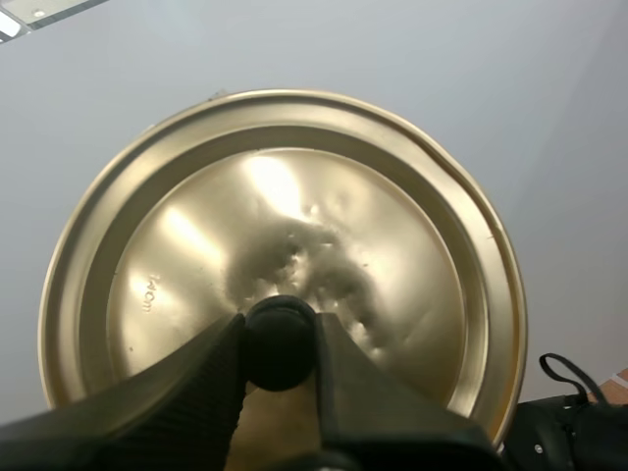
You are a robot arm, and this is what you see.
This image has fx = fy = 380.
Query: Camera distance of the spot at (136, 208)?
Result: 0.146 meters.
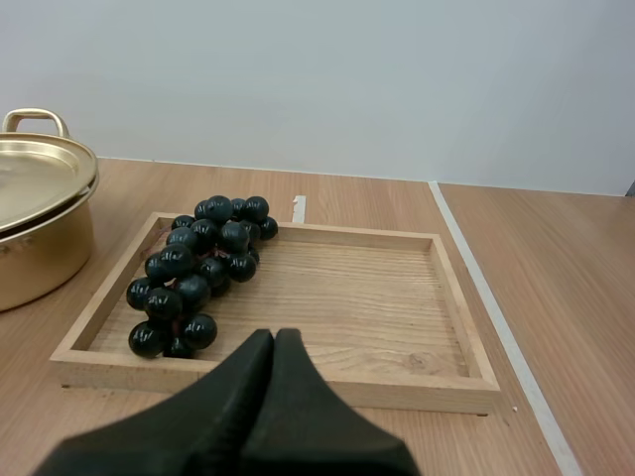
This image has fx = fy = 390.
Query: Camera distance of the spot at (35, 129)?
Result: 0.458 meters.
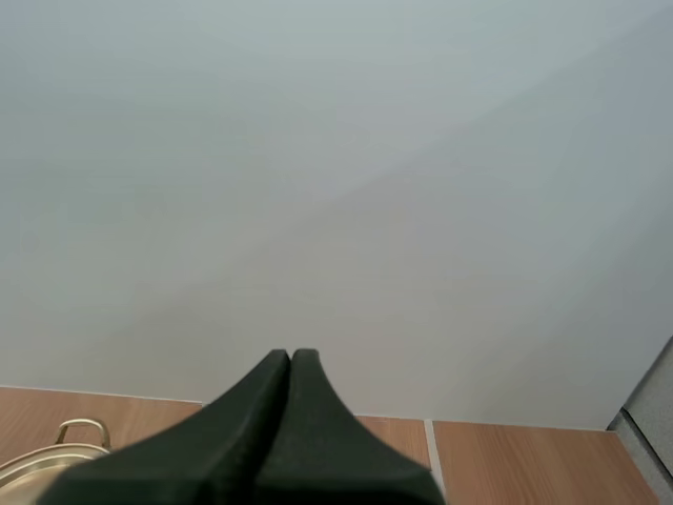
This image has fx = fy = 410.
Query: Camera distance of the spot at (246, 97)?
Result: 0.344 meters.
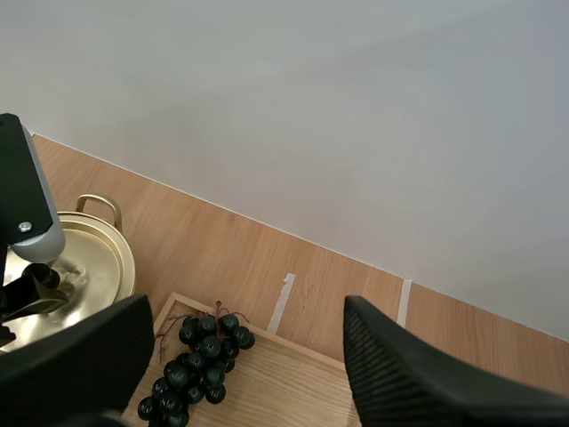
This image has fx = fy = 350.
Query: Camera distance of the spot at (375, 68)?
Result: 0.271 meters.
